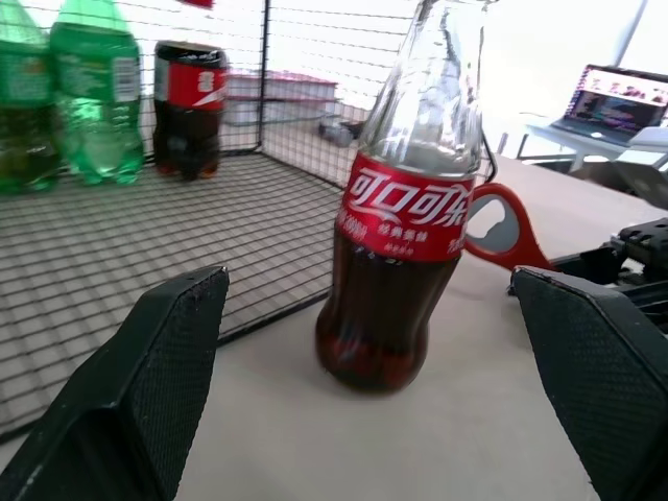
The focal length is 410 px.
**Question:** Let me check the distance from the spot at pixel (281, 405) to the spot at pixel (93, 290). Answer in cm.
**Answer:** About 12.9 cm.

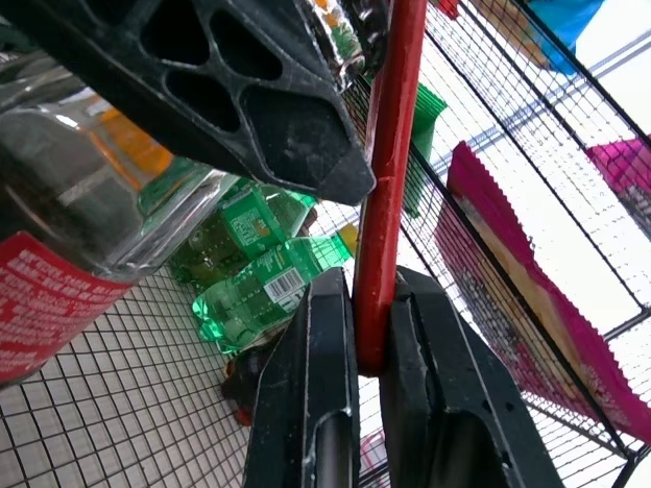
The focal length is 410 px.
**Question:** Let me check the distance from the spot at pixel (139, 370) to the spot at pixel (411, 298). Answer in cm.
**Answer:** About 23.1 cm.

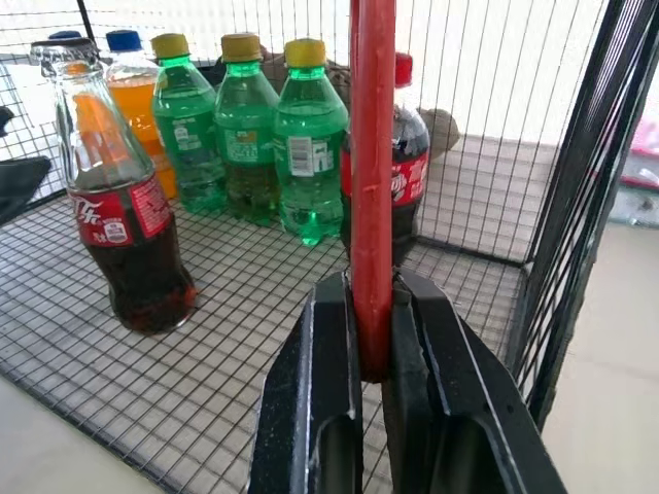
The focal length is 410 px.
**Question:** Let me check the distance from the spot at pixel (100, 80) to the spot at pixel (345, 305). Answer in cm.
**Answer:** About 22.5 cm.

